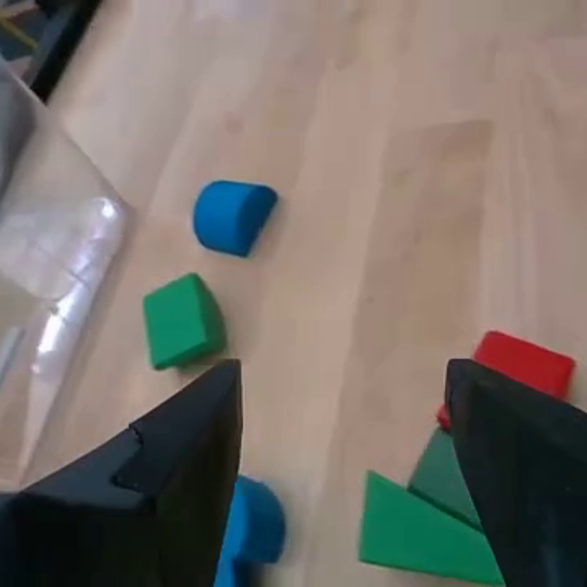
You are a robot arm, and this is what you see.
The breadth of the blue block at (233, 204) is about 1.4 in.
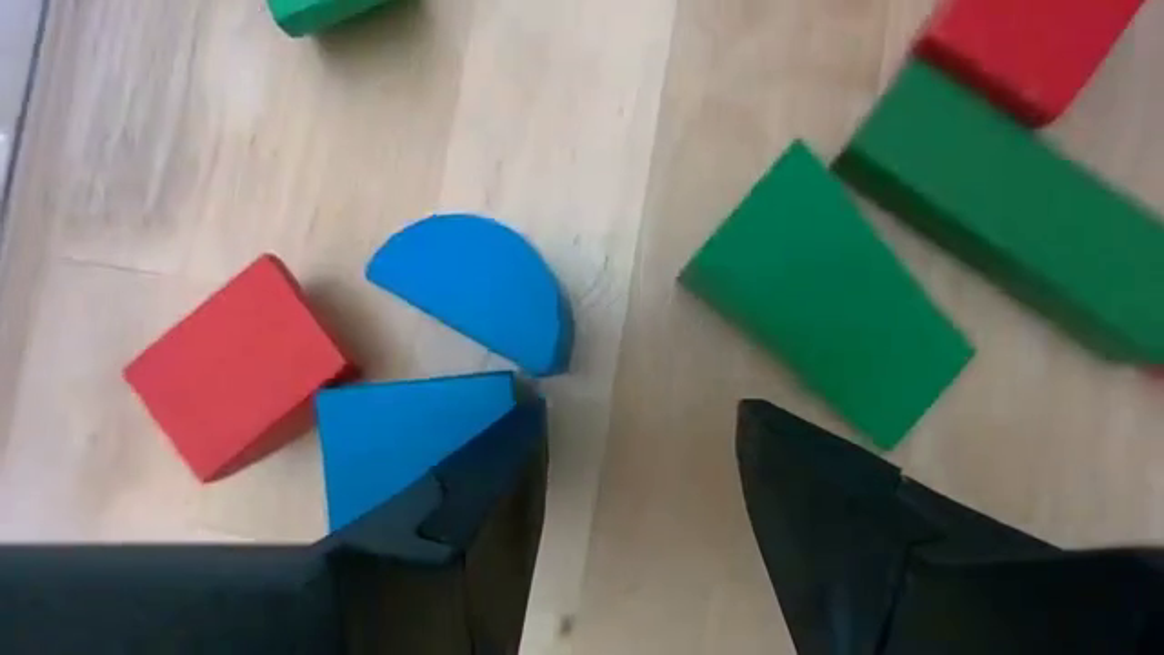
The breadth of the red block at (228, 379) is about 1.4 in.
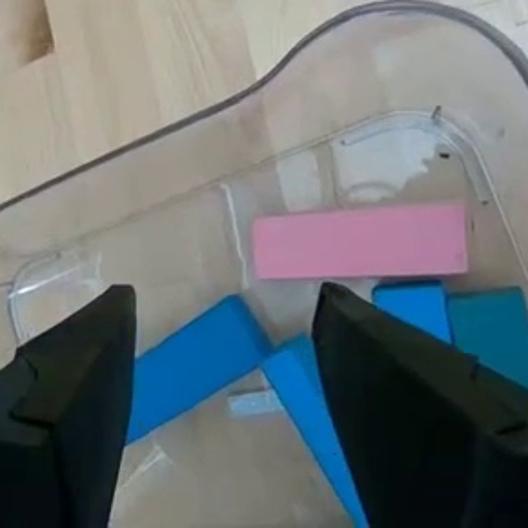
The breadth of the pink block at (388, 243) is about 0.9 in.
